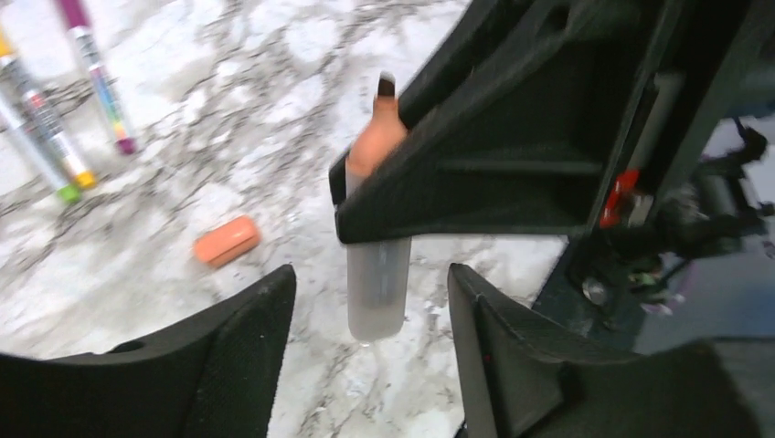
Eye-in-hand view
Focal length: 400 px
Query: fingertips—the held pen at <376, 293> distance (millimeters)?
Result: 9 mm
